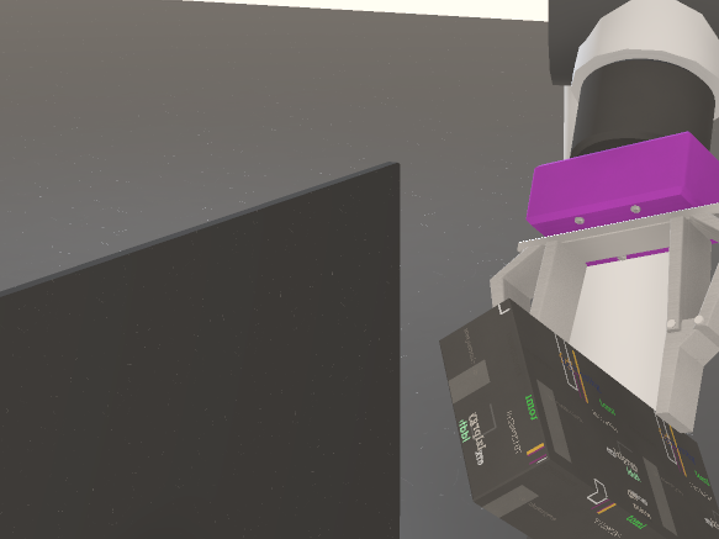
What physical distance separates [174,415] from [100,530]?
0.227ft

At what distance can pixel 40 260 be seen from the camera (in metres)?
2.60

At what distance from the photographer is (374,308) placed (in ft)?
3.18

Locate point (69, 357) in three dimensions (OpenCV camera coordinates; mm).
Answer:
(-125, 38, 735)

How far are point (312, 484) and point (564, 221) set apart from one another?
200mm

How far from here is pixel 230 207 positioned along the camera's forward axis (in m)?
2.96

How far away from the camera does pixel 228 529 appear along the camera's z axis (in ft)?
2.83

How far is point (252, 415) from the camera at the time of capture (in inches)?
34.23

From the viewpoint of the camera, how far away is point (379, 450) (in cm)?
99.6

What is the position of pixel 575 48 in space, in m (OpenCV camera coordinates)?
(0.117, -0.120, 0.920)

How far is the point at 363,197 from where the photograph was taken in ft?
3.10

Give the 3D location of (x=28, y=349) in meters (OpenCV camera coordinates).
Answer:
(-0.137, 0.033, 0.711)

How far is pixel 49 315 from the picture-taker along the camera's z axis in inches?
28.34

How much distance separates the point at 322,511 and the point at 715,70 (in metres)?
0.32

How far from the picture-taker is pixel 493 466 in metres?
0.75
